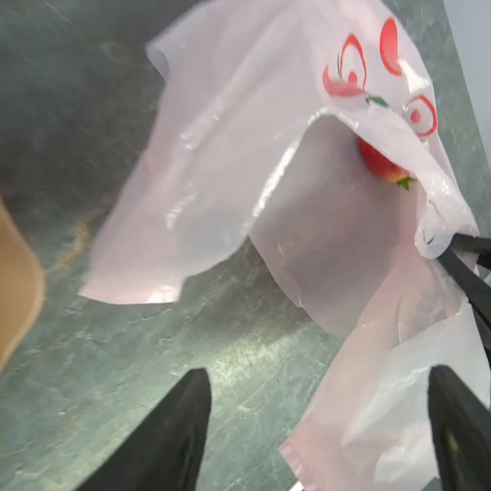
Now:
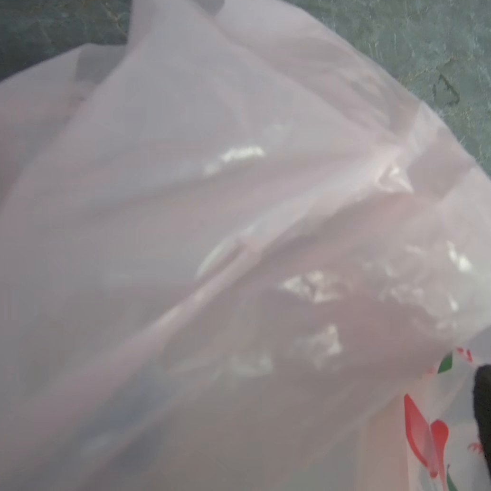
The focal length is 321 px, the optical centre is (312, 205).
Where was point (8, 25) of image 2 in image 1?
out of view
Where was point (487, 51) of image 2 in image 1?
out of view
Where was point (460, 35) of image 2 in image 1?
out of view
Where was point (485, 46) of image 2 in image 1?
out of view
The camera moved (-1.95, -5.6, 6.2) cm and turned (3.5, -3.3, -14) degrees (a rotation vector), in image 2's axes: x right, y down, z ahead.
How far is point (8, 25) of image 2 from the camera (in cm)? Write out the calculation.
In image 1: out of view, so can't triangulate
Depth by eye ≈ 17.1 cm
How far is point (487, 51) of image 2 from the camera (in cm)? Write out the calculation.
In image 1: out of view, so can't triangulate
Depth by eye ≈ 42.4 cm
